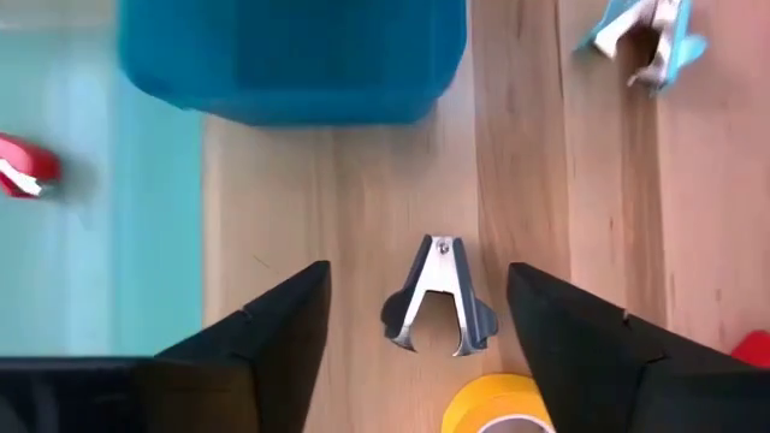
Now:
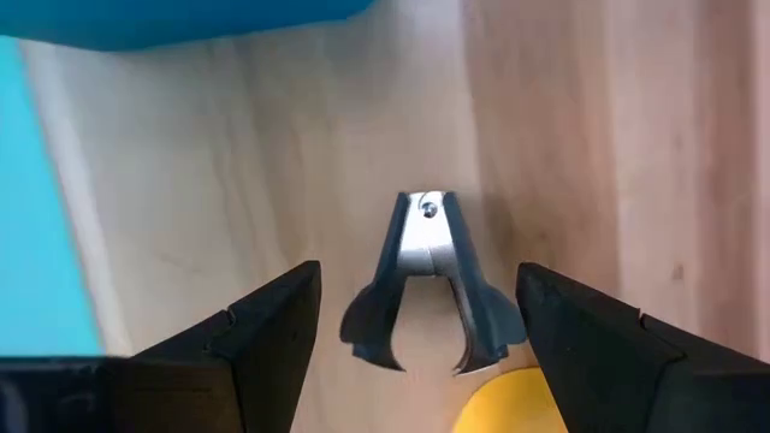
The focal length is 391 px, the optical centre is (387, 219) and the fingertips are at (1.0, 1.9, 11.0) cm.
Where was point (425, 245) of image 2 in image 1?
[438, 271]
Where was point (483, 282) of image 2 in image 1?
[474, 297]
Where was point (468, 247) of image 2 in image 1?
[467, 274]
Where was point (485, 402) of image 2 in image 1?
[472, 391]
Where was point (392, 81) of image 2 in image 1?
[429, 166]
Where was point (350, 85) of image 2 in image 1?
[402, 166]
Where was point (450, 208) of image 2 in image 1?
[457, 248]
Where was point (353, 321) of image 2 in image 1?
[388, 310]
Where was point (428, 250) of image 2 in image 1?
[440, 274]
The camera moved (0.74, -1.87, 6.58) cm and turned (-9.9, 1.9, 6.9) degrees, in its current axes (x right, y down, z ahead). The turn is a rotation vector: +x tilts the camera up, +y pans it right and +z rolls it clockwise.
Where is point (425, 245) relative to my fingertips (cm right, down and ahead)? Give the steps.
Same point in image 1: (438, 271)
Lens distortion: small
Without the rotation = (438, 271) rotated by (9.9, -1.9, -6.9) degrees = (426, 198)
Shift in y = 198 - 245 = -47 px
Pixels from centre = 198 - 219 = -21 px
Depth = (focal length · move down - pixels from centre · move ahead) / shift = (391 · (-1.87) - (-21) · 6.58) / (-47) = (-731.17 - (-138.18)) / (-47) = -592.99 / (-47) = 12.6 cm
Right of the camera = (x - centre x) · depth / focal length = (425 - 387) · 12.6 / 391 = 1.2 cm
Down from the camera = (y - centre y) · depth / focal length = (245 - 219) · 12.6 / 391 = 0.8 cm
Offset = (right, down, depth) - fingertips = (1.2, 0.8, 12.6) - (1.0, 1.9, 11.0) = (0.2, -1.1, 1.6) cm
Between the fingers? no
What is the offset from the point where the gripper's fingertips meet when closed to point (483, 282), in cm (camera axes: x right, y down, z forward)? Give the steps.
Same point in image 1: (474, 297)
Lens distortion: small
Without the rotation = (474, 297) rotated by (9.9, -1.9, -6.9) degrees = (464, 218)
Shift in y = 218 - 282 = -64 px
Pixels from centre = 218 - 219 = -1 px
Depth = (focal length · move down - pixels from centre · move ahead) / shift = (391 · (-1.87) - (-1) · 6.58) / (-64) = (-731.17 - (-6.58)) / (-64) = -724.59 / (-64) = 11.3 cm
Right of the camera = (x - centre x) · depth / focal length = (483 - 387) · 11.3 / 391 = 2.8 cm
Down from the camera = (y - centre y) · depth / focal length = (282 - 219) · 11.3 / 391 = 1.8 cm
Offset = (right, down, depth) - fingertips = (2.8, 1.8, 11.3) - (1.0, 1.9, 11.0) = (1.8, -0.1, 0.3) cm
Between the fingers? yes
